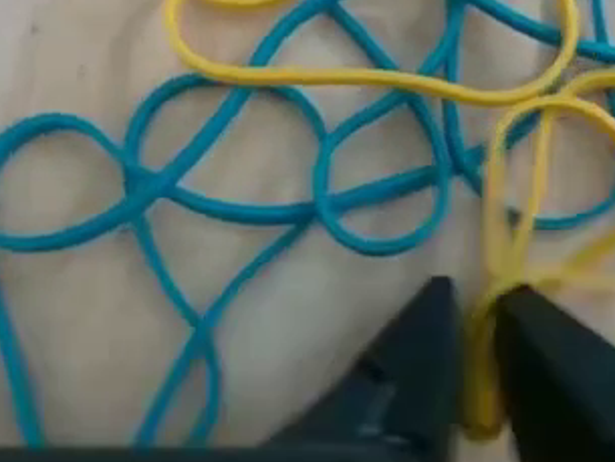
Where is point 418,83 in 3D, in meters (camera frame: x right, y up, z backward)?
(0.019, 0.026, -0.112)

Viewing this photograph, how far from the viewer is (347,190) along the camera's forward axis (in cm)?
11.5

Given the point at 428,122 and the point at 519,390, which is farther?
the point at 428,122

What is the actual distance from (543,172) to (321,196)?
0.131ft

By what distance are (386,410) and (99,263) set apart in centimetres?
6.6

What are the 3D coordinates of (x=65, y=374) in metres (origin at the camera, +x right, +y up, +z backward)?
(-0.036, -0.022, -0.111)

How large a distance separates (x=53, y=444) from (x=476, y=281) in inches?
2.77

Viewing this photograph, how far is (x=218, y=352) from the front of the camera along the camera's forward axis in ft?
0.363

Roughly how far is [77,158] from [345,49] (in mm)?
50

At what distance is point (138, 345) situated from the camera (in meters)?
0.111

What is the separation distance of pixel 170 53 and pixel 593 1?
0.267 ft

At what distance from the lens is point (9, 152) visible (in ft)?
0.393

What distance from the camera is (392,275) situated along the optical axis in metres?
0.112

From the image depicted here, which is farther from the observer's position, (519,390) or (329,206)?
(329,206)

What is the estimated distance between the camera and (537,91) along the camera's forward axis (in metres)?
0.112

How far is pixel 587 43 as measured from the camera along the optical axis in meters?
0.116

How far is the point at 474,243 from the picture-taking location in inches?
4.41

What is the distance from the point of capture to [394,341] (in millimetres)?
80

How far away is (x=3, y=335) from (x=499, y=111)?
89 millimetres

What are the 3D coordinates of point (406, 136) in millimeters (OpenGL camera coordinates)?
(18, 17, -117)
